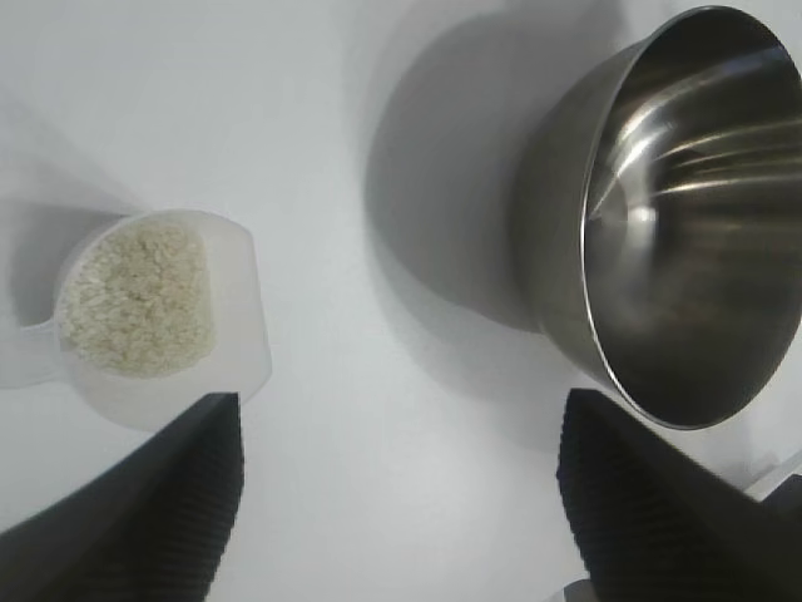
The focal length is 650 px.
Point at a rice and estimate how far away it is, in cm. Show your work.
Location: (138, 300)
Edges: (128, 226), (141, 377)
Size in the image = sqrt((141 - 128)^2 + (377 - 226)^2) = 152 px
Real size: about 5.5 cm
Depth = focal length * real size / size in the image = 650 * 5.5 / 152 = 23.5 cm
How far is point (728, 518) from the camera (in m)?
0.077
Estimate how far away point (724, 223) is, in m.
0.365
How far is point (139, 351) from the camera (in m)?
0.235
